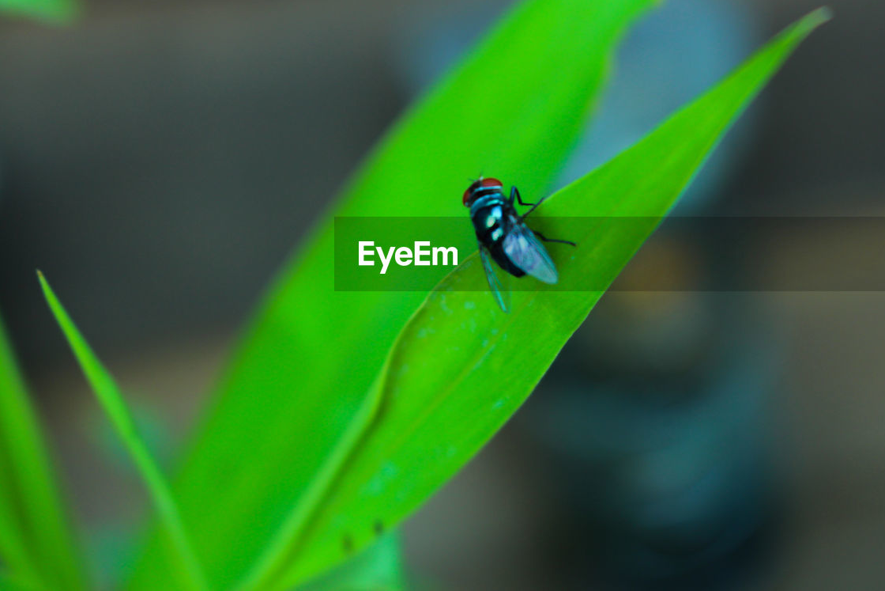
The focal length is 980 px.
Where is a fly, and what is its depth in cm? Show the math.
Location: (507, 236)
Opposite edges: (479, 179), (547, 283)
Size in the image = √((547 - 479)² + (283 - 179)²) = 124 px
Real size ≈ 1.0 cm
Depth = focal length × real size / size in the image = 980 × 1.0 / 124 = 7.9 cm
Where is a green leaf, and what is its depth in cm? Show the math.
Location: (131, 445)
Opposite edges: (37, 272), (204, 588)
Size in the image = √((204 - 37)² + (588 - 272)²) = 357 px
Real size ≈ 2.7 cm
Depth = focal length × real size / size in the image = 980 × 2.7 / 357 = 7.4 cm
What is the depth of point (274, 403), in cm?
9.8
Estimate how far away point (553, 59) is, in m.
0.093
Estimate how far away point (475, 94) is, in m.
0.096
